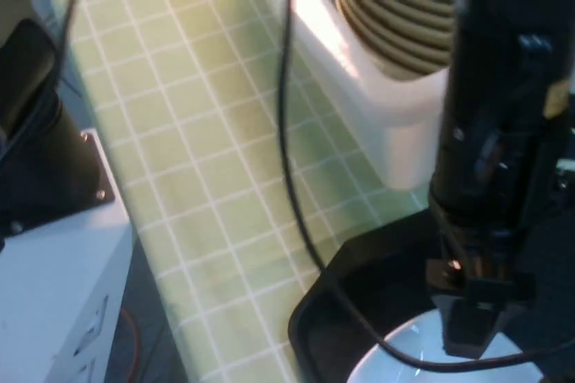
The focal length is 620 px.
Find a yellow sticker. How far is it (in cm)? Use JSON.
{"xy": [556, 99], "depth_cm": 27.7}
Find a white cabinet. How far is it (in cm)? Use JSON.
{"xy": [16, 330], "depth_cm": 50.9}
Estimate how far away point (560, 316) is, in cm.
46.4
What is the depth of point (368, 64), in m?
0.394
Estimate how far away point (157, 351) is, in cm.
117.5
